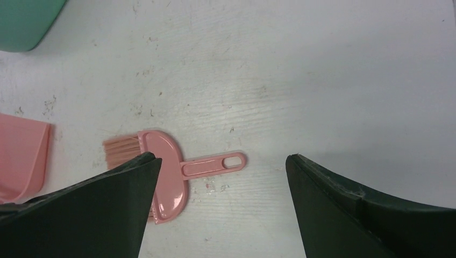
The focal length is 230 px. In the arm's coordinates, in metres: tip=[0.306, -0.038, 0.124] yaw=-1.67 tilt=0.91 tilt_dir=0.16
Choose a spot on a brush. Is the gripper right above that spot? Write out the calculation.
Brush: at (167, 183)
Going straight down, the gripper lands at: (256, 144)
Error right in the image ≈ -0.112 m
Error up in the image ≈ -0.051 m
Image right, in the arm's axes = (cos(yaw), sin(yaw)) = (cos(-1.67), sin(-1.67)) = (-0.099, -0.995)
Image up, in the arm's axes = (-sin(yaw), cos(yaw)) = (0.995, -0.099)
Move = error right · image right + error up · image up = -0.112 · (-0.099, -0.995) + (-0.051) · (0.995, -0.099) = (-0.040, 0.116) m
New position = tip + move = (0.306, -0.038) + (-0.040, 0.116) = (0.266, 0.078) m
Length of the move = √((-0.040)² + 0.116²) = 0.123 m
Lined up (within 0.02 m)? 0.123 ≥ 0.02, so no
